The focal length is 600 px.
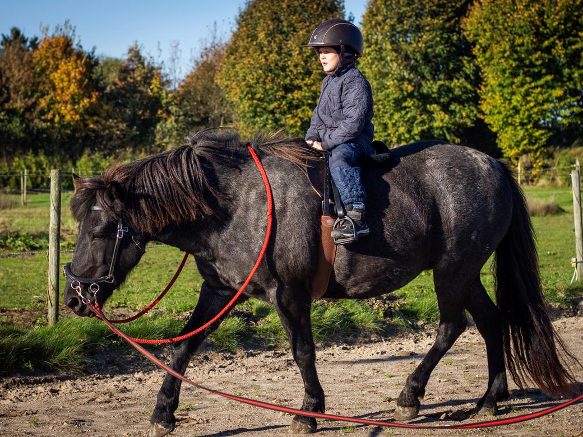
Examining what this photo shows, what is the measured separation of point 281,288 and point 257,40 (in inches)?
1268

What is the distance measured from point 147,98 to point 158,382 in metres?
42.6

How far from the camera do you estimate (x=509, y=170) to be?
5246 millimetres

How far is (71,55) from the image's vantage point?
43841 mm

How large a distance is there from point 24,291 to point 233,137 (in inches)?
248

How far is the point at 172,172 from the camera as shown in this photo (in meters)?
4.22

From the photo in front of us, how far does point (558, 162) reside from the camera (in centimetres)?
3224

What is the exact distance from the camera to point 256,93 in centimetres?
3139

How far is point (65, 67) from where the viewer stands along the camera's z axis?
135ft

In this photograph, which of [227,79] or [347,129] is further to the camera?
[227,79]

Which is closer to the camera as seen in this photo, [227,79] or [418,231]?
[418,231]

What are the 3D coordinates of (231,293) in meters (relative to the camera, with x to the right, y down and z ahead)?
(-0.46, 0.57, 4.55)

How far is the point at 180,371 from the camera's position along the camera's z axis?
15.1ft

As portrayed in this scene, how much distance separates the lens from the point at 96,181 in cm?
404

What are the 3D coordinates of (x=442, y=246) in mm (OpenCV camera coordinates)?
(1209, 227, 4773)

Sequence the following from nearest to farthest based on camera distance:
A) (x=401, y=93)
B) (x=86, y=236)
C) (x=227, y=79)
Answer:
(x=86, y=236), (x=401, y=93), (x=227, y=79)

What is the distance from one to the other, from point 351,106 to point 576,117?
28.3 metres

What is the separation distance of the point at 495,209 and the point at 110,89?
44704mm

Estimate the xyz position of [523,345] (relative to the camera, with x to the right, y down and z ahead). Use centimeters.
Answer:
(196, 107, 500)

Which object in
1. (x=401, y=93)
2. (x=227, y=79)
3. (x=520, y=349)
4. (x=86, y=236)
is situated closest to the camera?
(x=86, y=236)

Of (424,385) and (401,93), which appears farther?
(401,93)

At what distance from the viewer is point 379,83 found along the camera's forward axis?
29.3 metres

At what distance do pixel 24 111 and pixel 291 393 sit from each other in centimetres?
3854
